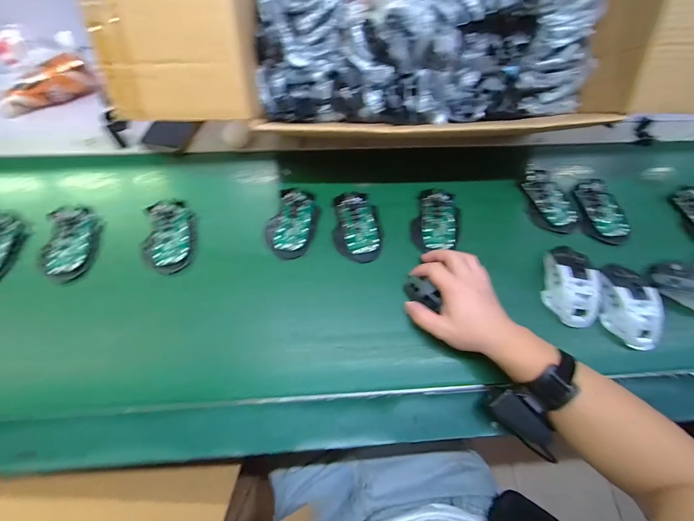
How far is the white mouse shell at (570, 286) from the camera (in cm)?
44.3
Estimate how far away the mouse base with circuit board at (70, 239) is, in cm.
45.7
